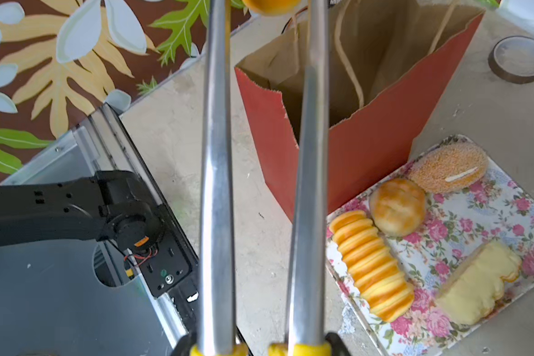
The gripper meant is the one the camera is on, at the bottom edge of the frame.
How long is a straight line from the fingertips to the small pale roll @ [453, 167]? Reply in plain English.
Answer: Straight-line range from the fingertips to the small pale roll @ [453, 167]: 44.6 cm.
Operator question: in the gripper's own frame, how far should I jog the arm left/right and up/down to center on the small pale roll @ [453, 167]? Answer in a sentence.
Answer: The alignment correction needed for the small pale roll @ [453, 167] in the tool frame is 27.8 cm right and 9.5 cm down.
